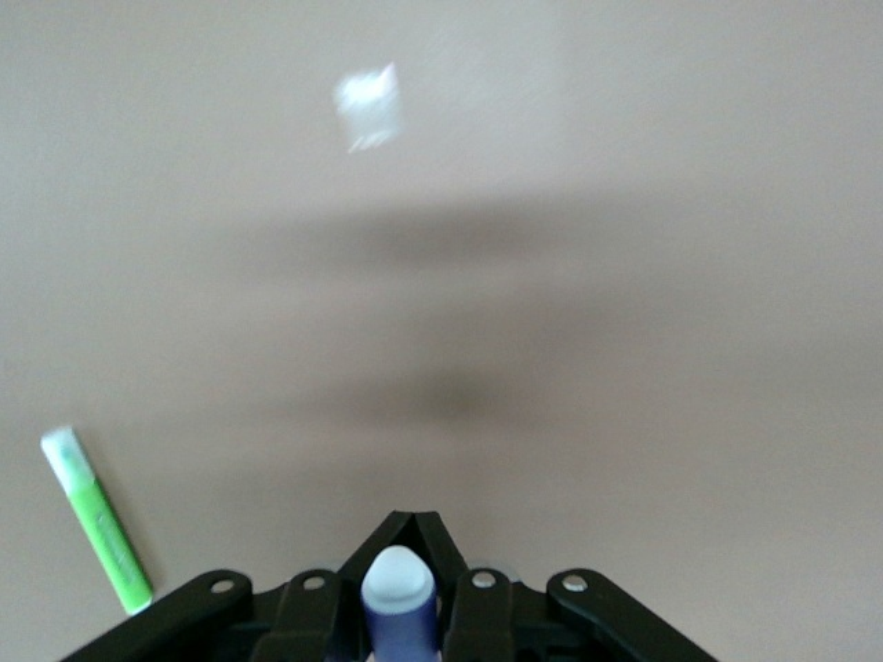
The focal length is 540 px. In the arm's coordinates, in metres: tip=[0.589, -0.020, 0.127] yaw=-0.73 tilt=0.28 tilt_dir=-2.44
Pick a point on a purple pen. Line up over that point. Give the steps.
Purple pen: pixel (400, 593)
Where the gripper would land: (435, 365)
Gap right in the image ≈ 0.003 m
Gap up in the image ≈ 0.025 m (as if seen from straight overhead; perspective puts the point's pixel below the landing spot)
Image right, in the arm's axes = (cos(yaw), sin(yaw)) = (cos(-0.73), sin(-0.73)) = (0.745, -0.667)
Image up, in the arm's axes = (-sin(yaw), cos(yaw)) = (0.667, 0.745)
Move = gap right × image right + gap up × image up = 0.003 × (0.745, -0.667) + 0.025 × (0.667, 0.745) = (0.019, 0.017) m
New position = tip + move = (0.589, -0.020) + (0.019, 0.017) = (0.608, -0.003) m
Distance to move = √(0.019² + 0.017²) = 0.025 m
Lined up before the move (within 0.02 m)? 0.025 ≥ 0.02, so no
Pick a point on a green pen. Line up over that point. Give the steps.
Green pen: pixel (97, 520)
Where the gripper would land: (435, 365)
Gap right in the image ≈ -0.205 m
Gap up in the image ≈ -0.096 m
Image right, in the arm's axes = (cos(yaw), sin(yaw)) = (cos(-0.73), sin(-0.73)) = (0.745, -0.667)
Image up, in the arm's axes = (-sin(yaw), cos(yaw)) = (0.667, 0.745)
Move = gap right × image right + gap up × image up = -0.205 × (0.745, -0.667) + (-0.096) × (0.667, 0.745) = (-0.217, 0.065) m
New position = tip + move = (0.589, -0.020) + (-0.217, 0.065) = (0.372, 0.045) m
Distance to move = √((-0.217)² + 0.065²) = 0.227 m
Lined up before the move (within 0.02 m)? 0.227 ≥ 0.02, so no
